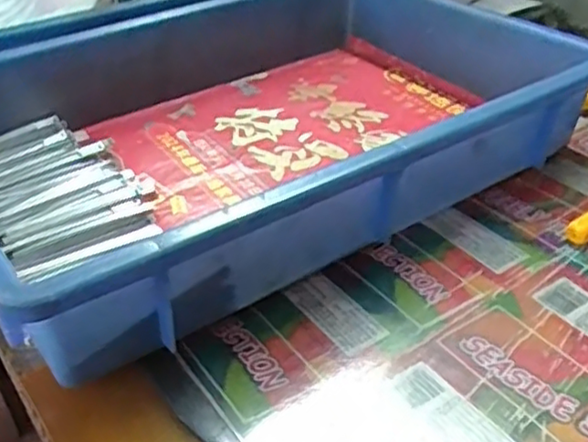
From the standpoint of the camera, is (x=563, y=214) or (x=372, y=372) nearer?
(x=372, y=372)

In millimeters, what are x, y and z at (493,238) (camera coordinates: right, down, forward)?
(126, 11, 430)

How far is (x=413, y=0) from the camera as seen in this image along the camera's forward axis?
59.2 centimetres

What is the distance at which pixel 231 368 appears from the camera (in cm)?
34.4

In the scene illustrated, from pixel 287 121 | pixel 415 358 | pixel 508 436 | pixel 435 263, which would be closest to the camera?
pixel 508 436

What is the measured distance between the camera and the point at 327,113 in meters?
0.556

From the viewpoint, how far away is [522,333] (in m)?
0.364

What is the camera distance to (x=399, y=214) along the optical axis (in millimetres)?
407

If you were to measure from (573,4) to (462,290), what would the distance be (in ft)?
1.437

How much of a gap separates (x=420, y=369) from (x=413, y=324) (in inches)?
1.28

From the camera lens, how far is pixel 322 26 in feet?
2.079

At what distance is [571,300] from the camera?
38.4cm

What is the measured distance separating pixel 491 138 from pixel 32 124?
1.110ft

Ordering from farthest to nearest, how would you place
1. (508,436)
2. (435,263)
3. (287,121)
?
1. (287,121)
2. (435,263)
3. (508,436)

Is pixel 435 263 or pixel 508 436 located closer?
pixel 508 436

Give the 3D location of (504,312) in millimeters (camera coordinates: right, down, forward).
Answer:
(117, 51, 377)

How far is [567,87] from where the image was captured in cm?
43.9

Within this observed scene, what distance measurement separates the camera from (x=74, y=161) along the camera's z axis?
48.7cm

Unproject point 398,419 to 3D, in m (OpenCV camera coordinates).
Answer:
(0.049, 0.094, 0.316)

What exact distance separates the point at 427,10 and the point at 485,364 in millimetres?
357

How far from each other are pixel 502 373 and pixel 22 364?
252 millimetres

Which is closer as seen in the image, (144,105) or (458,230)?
(458,230)

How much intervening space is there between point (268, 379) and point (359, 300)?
0.076 m
